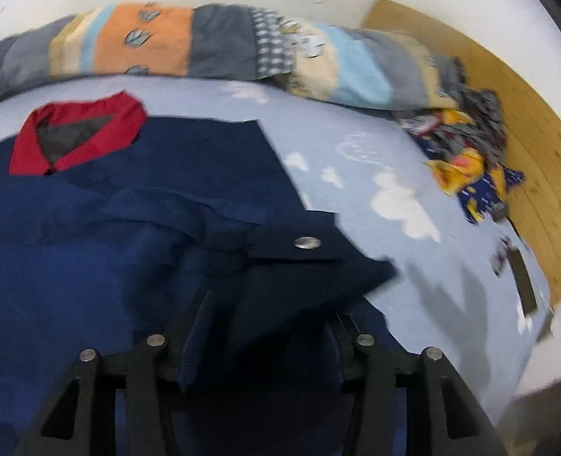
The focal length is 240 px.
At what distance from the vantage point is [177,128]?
233 millimetres

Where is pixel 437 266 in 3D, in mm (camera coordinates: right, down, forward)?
(200, 47, 258)

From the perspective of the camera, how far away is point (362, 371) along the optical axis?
63mm

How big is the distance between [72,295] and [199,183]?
0.133 m

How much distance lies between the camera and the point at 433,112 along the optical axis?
1.556 feet

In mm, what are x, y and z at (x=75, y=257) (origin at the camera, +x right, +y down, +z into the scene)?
(-127, 18, 111)

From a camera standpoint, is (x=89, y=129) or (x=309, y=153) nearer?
(x=89, y=129)

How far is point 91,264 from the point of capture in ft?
0.370

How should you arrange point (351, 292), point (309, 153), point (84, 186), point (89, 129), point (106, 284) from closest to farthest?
point (351, 292) < point (106, 284) < point (84, 186) < point (89, 129) < point (309, 153)

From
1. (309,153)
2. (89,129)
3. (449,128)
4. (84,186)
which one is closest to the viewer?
(84,186)

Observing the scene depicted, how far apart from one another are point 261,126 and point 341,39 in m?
0.378

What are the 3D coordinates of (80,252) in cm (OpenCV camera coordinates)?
(-12.4, 1.5, 11.3)

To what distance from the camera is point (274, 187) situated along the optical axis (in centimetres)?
21.7

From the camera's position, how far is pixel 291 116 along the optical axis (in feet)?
1.146

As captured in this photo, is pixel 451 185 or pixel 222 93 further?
pixel 451 185

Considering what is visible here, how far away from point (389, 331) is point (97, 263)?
22.6cm

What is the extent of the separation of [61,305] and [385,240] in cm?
29.1

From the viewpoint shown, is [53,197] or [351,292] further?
[53,197]

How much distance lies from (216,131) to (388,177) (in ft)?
0.819

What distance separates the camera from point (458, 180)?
39.1 centimetres

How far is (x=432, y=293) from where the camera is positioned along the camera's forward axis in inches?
8.95

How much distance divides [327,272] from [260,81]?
0.427 m

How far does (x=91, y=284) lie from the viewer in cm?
10.9
